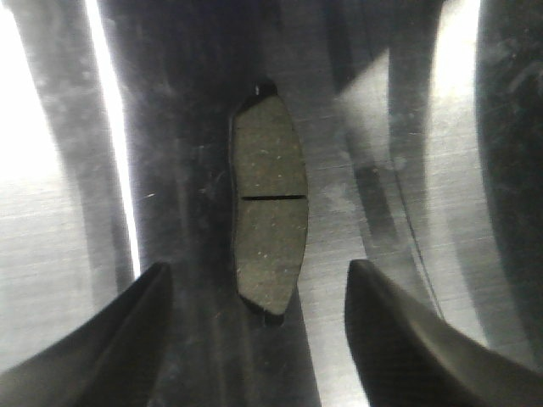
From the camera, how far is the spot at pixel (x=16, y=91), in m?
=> 0.210m.
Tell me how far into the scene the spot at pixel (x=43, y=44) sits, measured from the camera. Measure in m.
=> 0.212m.
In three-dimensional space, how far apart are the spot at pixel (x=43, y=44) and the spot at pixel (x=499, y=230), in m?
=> 0.253m.
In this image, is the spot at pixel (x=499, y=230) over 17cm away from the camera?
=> Yes.
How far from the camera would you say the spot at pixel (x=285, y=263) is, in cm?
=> 20.0cm.
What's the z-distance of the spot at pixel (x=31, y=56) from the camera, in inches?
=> 8.3in.
